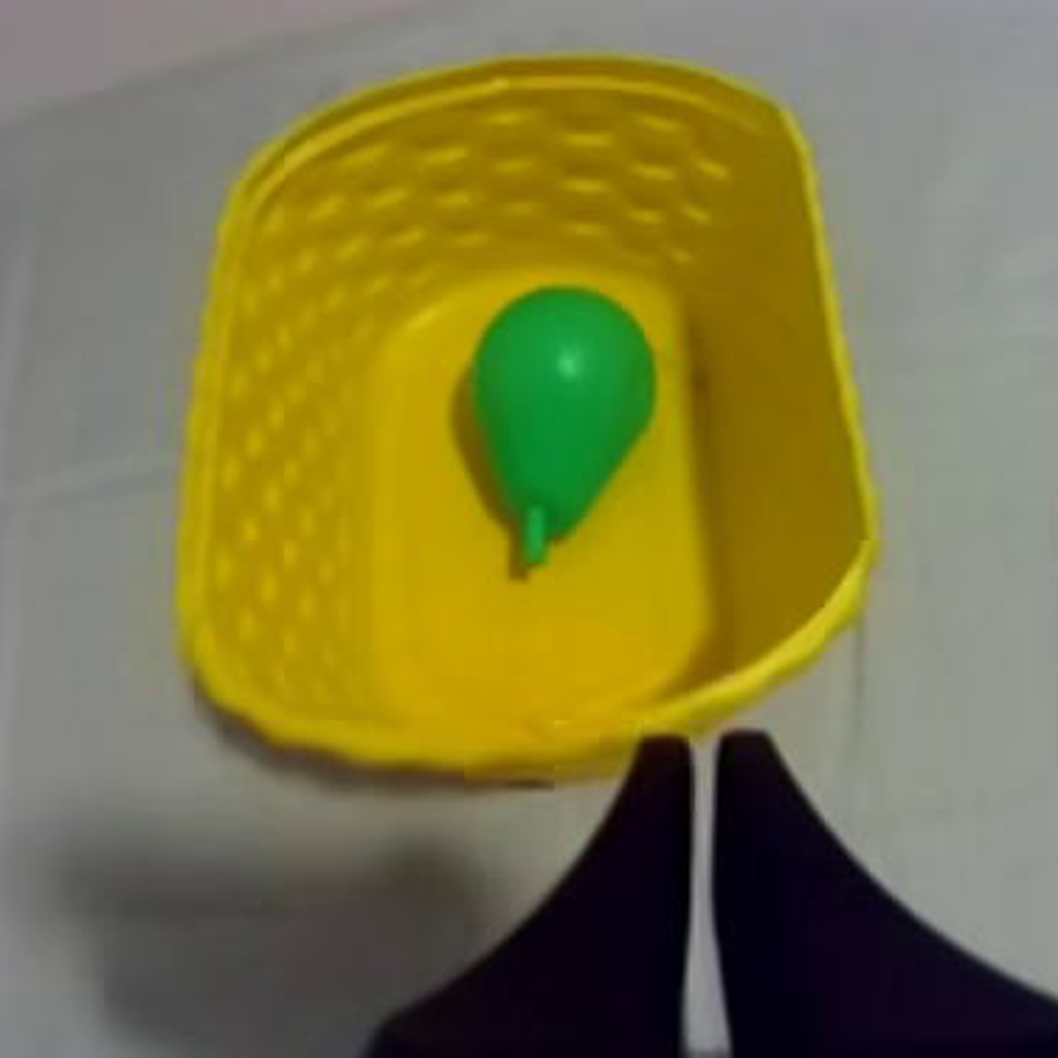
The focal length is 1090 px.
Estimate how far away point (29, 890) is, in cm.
35.4
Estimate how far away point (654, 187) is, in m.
0.390
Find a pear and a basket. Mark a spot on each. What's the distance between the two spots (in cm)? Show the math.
Pear: pixel (558, 395), depth ≈ 35.6 cm
Basket: pixel (279, 423), depth ≈ 34.8 cm
Offset in the image plane ≈ 9.5 cm
Depth offset = 35.6 − 34.8 = 0.8 cm
Straight-line distance = √(offset in the image plane² + depth offset²) = √(9.5² + 0.8²) = 9.5 cm
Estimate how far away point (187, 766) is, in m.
0.373
